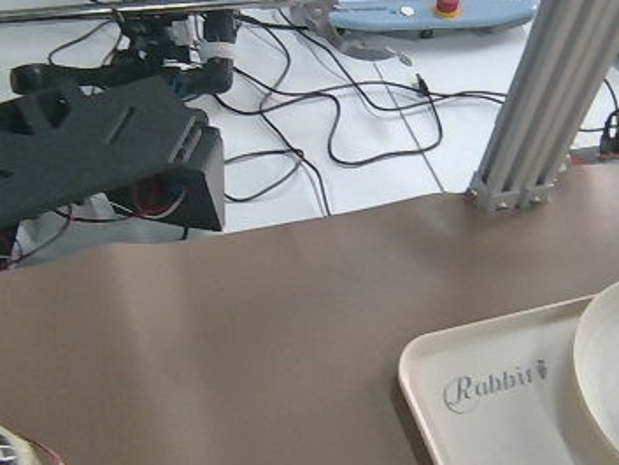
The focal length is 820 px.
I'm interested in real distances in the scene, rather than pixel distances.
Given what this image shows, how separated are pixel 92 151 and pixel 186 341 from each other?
0.152 metres

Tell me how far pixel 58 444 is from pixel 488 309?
1.012ft

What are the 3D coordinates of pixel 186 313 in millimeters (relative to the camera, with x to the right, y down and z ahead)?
(-86, 57, 571)

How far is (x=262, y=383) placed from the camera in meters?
0.541

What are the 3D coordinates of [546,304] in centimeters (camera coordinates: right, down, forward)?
(17.4, 5.3, 60.1)

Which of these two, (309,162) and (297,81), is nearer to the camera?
(309,162)

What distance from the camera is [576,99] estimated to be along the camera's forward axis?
559 millimetres

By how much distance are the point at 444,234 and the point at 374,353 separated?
0.128 meters

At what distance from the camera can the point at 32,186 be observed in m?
0.561

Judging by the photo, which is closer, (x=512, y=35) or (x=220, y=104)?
(x=220, y=104)

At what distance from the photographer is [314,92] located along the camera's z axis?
83.1 cm

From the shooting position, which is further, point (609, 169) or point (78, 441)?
point (609, 169)

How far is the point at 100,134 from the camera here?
1.947ft

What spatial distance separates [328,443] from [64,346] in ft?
0.620

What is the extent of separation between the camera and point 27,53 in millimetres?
853

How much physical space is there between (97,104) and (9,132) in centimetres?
6.8

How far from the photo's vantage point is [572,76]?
54.9 cm

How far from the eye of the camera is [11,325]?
55.3cm

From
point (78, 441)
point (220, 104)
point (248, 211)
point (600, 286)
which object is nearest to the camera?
point (78, 441)

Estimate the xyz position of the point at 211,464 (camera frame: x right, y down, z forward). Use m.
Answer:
(-0.061, 0.144, 0.503)

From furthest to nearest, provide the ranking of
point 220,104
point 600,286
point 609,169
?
point 220,104 → point 609,169 → point 600,286

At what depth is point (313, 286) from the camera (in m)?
0.591

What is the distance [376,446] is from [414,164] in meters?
0.287
